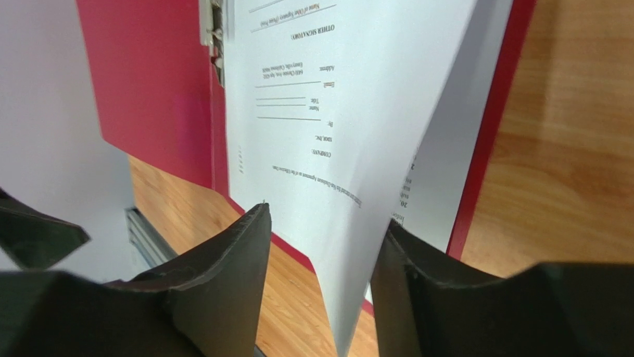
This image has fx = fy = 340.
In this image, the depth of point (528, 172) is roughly 13.2 centimeters.
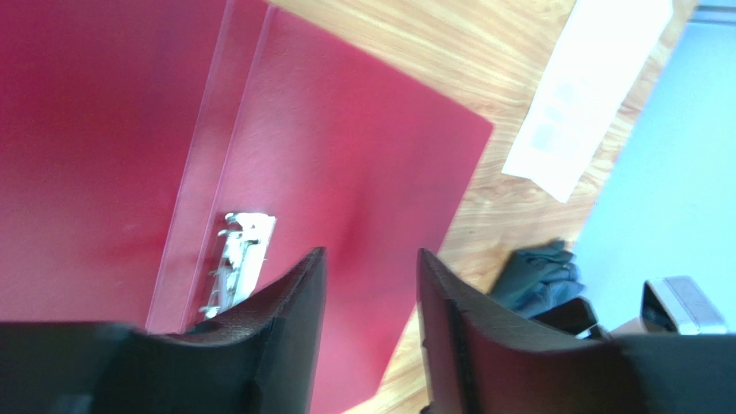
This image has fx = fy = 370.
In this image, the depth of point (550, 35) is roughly 33.7 centimeters.
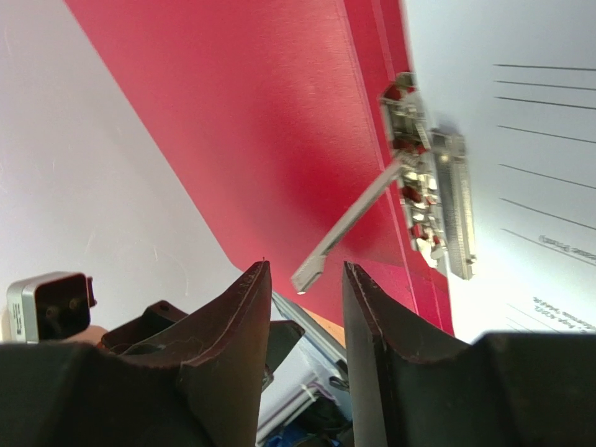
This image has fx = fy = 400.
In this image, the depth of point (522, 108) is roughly 10.8 centimeters.
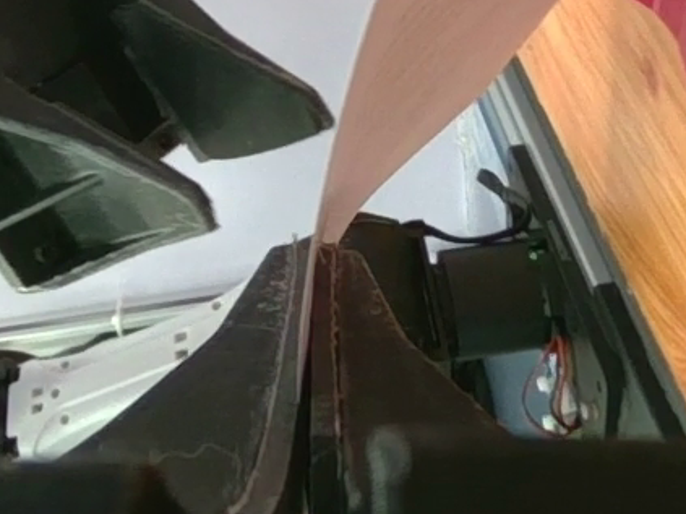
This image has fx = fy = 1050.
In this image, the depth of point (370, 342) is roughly 10.4 centimeters.
